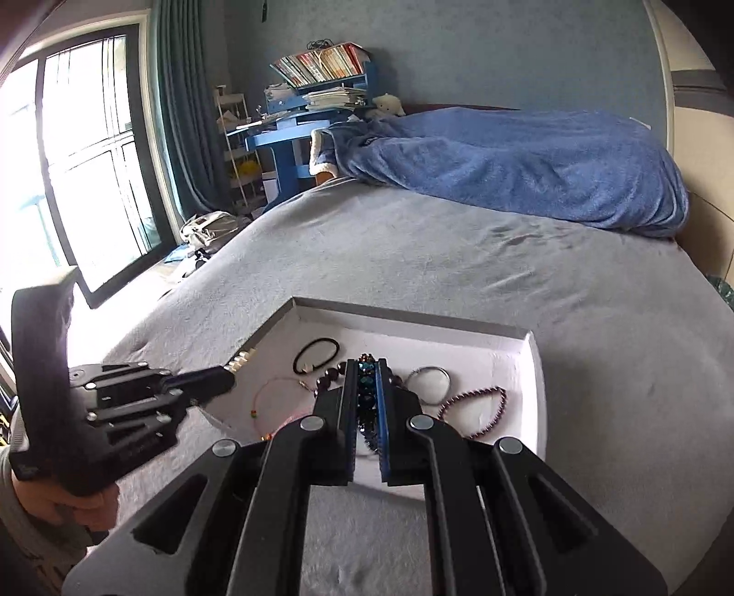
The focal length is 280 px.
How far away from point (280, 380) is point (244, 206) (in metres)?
2.031

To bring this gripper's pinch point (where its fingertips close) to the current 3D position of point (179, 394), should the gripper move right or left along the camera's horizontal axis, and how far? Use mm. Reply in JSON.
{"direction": "left", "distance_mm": 116}

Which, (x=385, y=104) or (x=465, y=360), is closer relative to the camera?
(x=465, y=360)

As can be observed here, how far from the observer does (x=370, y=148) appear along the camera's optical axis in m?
0.919

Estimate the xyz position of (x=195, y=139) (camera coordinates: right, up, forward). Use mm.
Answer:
(-1153, 1107, 1444)

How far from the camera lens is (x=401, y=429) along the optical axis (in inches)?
3.07

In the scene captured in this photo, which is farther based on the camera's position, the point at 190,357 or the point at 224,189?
the point at 224,189

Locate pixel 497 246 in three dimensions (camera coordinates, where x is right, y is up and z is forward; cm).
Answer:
(25.9, 10.5, 49.7)

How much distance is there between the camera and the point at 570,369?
248mm

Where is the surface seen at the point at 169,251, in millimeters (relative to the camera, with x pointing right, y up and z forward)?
(-1479, 379, 1760)

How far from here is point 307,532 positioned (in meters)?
0.155

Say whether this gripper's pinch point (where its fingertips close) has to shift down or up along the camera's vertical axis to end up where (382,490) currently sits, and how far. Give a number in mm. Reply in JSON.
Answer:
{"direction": "down", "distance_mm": 90}

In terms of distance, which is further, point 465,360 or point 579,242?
point 579,242

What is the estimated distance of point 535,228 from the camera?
59.1 cm

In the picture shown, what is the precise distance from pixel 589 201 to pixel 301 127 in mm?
1362

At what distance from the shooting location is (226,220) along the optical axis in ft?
4.981

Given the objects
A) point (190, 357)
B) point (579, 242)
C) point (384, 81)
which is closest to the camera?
point (190, 357)

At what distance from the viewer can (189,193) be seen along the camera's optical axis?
5.138ft

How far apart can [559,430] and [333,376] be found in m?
0.230

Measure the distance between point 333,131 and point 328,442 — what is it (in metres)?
1.103

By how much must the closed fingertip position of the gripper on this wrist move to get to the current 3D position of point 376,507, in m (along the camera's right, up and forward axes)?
(0.008, -0.119, 0.041)

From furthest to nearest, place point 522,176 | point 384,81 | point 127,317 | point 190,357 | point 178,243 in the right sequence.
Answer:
point 178,243, point 384,81, point 127,317, point 522,176, point 190,357

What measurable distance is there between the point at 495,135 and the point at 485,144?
0.207 ft

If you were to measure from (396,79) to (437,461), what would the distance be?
1.852m

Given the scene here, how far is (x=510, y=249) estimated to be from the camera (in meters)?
0.490

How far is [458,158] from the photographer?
2.649 ft

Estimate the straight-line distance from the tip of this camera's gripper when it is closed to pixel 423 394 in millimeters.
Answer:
148
